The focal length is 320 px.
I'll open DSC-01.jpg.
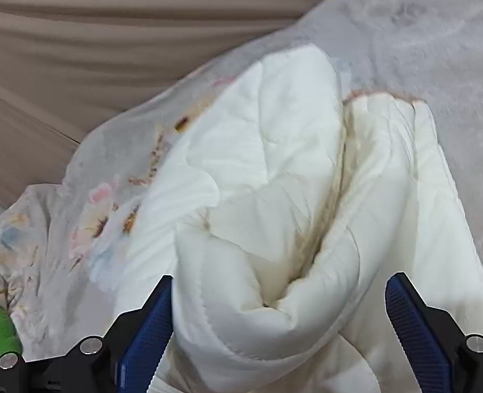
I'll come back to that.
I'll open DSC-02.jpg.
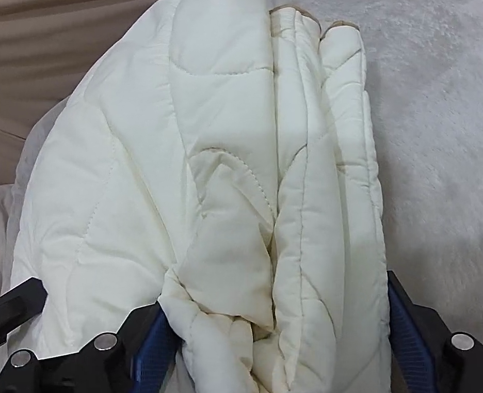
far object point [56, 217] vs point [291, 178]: Point [56, 217].
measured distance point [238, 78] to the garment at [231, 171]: 4 centimetres.
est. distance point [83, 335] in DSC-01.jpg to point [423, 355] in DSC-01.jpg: 46 centimetres.
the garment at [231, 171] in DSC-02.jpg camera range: 10 centimetres.
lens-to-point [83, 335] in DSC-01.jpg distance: 40 centimetres.
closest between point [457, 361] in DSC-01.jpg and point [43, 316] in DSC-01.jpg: Point [457, 361] in DSC-01.jpg.
